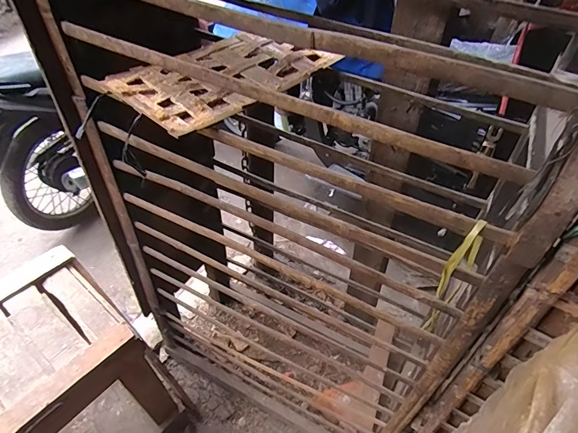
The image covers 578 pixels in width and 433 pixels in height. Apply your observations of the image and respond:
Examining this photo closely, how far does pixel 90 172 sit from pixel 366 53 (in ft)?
2.287

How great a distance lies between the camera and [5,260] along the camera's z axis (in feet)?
6.937

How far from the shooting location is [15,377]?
0.879 m

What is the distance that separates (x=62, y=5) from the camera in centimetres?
59.6

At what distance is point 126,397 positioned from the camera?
1.431 metres

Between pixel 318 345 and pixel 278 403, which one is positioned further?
pixel 318 345

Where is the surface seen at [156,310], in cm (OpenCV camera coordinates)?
(-44.8, 31.7, 126.5)

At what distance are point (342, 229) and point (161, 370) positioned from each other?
115.7 centimetres

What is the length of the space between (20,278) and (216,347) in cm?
73.0

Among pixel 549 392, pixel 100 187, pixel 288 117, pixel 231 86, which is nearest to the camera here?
pixel 549 392

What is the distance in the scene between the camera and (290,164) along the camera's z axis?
59.6 cm

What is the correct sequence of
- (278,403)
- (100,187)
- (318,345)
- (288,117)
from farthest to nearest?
(288,117) > (318,345) > (278,403) > (100,187)

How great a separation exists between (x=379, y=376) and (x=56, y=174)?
1.763 metres

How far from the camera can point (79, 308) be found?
3.294ft

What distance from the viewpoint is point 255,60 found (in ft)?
2.571

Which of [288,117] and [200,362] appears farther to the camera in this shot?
[288,117]

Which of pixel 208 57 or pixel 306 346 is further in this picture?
pixel 306 346

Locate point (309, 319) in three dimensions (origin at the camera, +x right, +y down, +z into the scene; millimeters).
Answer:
(87, 436, 1582)

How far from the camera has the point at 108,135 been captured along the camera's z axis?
2.630ft

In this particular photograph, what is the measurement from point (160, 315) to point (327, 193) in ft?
3.886

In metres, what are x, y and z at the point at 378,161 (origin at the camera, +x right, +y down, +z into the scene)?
(0.235, -0.143, 0.985)

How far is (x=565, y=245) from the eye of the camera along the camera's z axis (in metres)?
0.454

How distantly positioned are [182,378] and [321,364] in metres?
0.545
